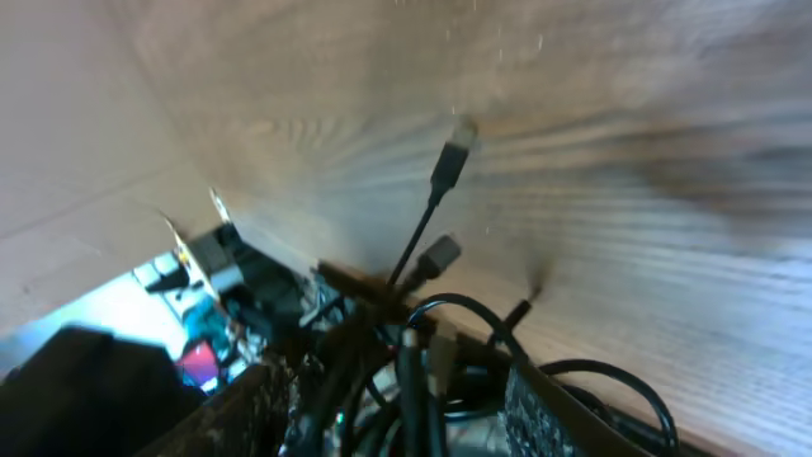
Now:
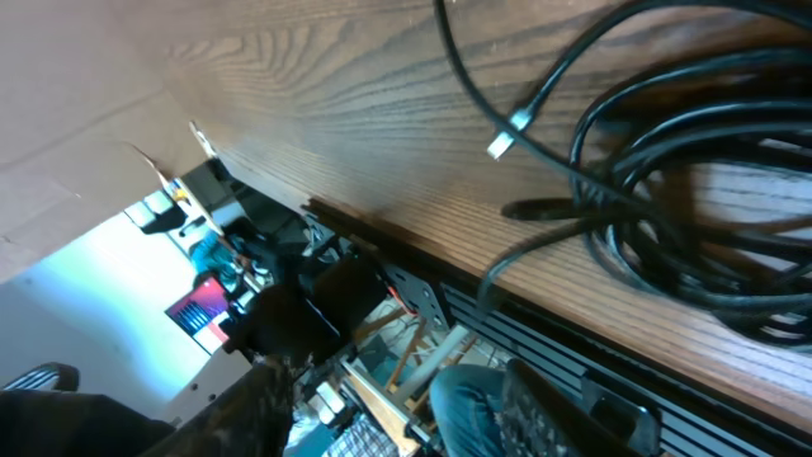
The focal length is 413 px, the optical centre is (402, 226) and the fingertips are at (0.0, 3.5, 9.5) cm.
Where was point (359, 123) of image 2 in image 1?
[371, 197]
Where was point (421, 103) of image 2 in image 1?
[427, 184]
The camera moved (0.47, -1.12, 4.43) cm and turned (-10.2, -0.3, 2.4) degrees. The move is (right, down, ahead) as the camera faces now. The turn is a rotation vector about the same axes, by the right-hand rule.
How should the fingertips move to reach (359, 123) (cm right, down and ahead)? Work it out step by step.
Same point in image 1: (371, 197)
Lens distortion: small, but the parallax is too slight for a reliable depth
Depth by eye ≈ 31.4 cm
Right of the camera = (x − centre x) × depth ÷ focal length = (359 − 402) × 31.4 ÷ 413 = -3.3 cm
Down from the camera = (y − centre y) × depth ÷ focal length = (123 − 226) × 31.4 ÷ 413 = -7.8 cm
Offset = (right, down, depth) − fingertips = (-3.3, -7.8, 31.4) − (0.0, 3.5, 9.5) = (-3.3, -11.3, 21.9) cm
Is that point where the fingertips would close? no
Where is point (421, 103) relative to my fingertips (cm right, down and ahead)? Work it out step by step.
Same point in image 1: (427, 184)
Lens distortion: small
Without the rotation = (427, 184) rotated by (10.2, 0.3, -2.4) degrees = (427, 106)
Parallax in x = 427 − 421 = 6 px, too small to triangulate
Depth by eye ≈ 24.2 cm
Right of the camera = (x − centre x) × depth ÷ focal length = (421 − 402) × 24.2 ÷ 413 = 1.1 cm
Down from the camera = (y − centre y) × depth ÷ focal length = (103 − 226) × 24.2 ÷ 413 = -7.2 cm
Offset = (right, down, depth) − fingertips = (1.1, -7.2, 24.2) − (0.0, 3.5, 9.5) = (1.1, -10.7, 14.7) cm
Is that point where the fingertips would close? no
